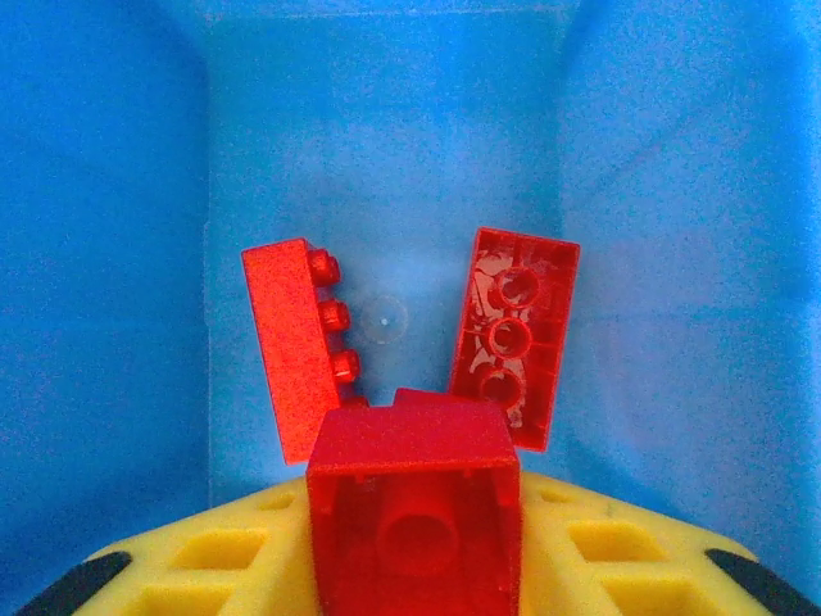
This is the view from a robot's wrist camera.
Are my fingertips within 42 mm of the red lego at (x=414, y=481)? Answer in JSON.
=> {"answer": true}
the move, not forward, that aims the claw at the blue bin at (x=177, y=134) in mm? No need to be exact. Answer in JSON. Positive means right and up.
=> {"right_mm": -75, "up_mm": 55}
What's the distance from my viewpoint to the blue bin at (x=177, y=134) in mm? No need to be exact. Answer in JSON.
=> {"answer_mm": 157}
